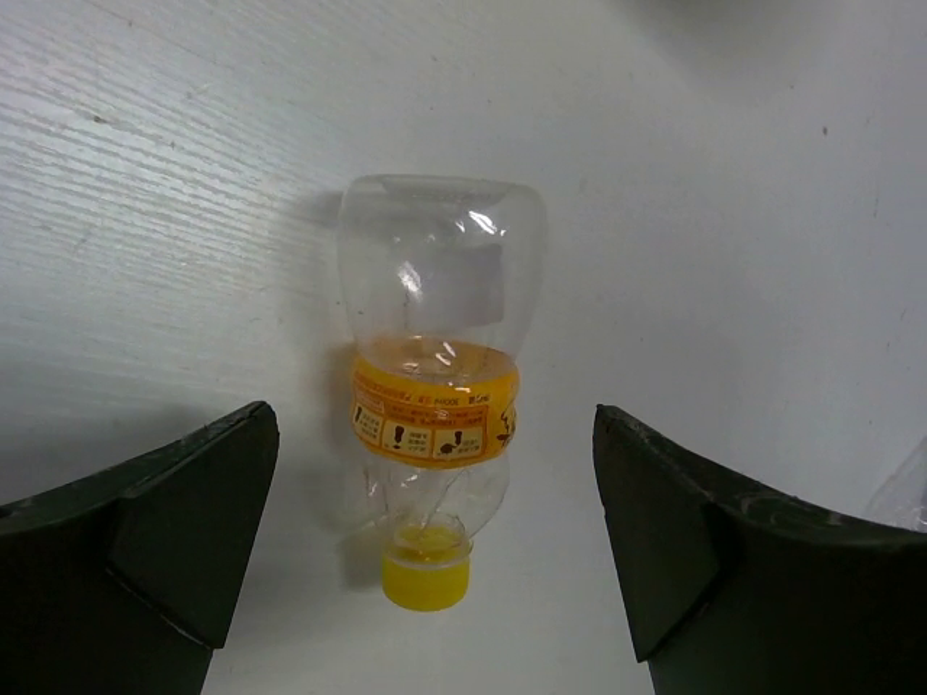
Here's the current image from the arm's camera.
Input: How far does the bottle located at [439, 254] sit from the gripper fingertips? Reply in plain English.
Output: The gap from the gripper tips to the bottle located at [439, 254] is around 9.2 centimeters.
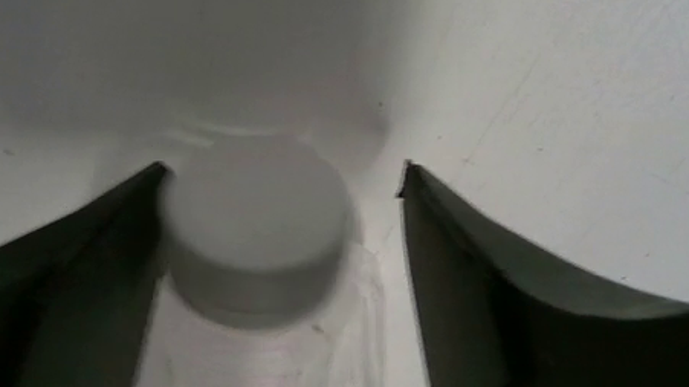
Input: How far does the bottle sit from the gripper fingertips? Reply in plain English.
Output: The gap from the gripper tips to the bottle is around 11.7 centimeters.
